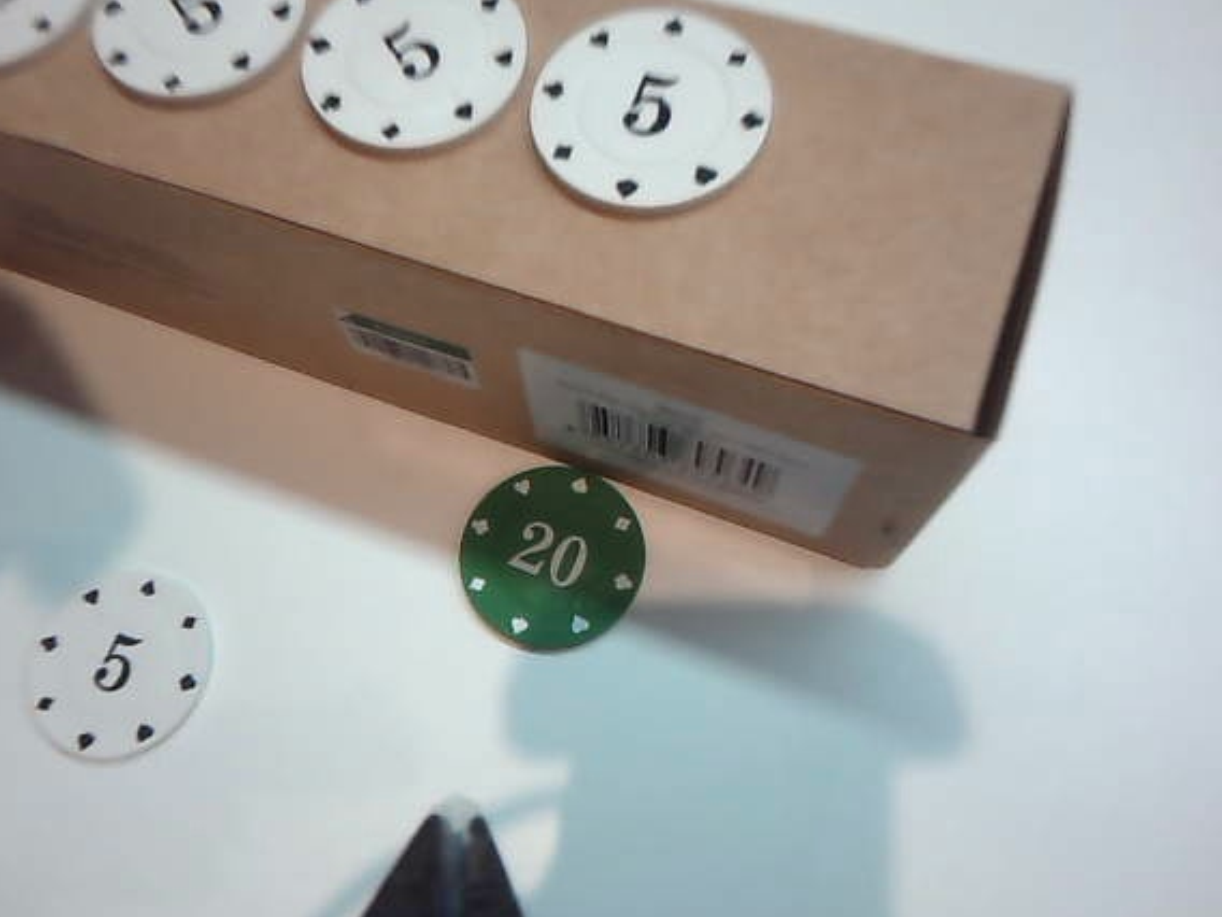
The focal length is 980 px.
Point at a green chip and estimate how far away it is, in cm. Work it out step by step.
Pixel: (549, 560)
Endpoints: (487, 623), (618, 492)
Size in the image = √((618 - 487)² + (623 - 492)²) = 185 px
Real size ≈ 3.8 cm
Distance = focal length · real size / size in the image = 980 · 3.8 / 185 = 20.1 cm
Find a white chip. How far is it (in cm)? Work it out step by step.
Pixel: (650, 113)
Endpoints: (532, 109), (771, 109)
Size in the image = 771 - 532 = 239 px
Real size ≈ 3.8 cm
Distance = focal length · real size / size in the image = 980 · 3.8 / 239 = 15.6 cm
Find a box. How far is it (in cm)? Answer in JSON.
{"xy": [784, 356], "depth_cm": 14.2}
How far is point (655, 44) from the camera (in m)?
0.16
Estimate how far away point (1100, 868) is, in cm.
17.5
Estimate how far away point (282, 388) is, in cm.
22.4
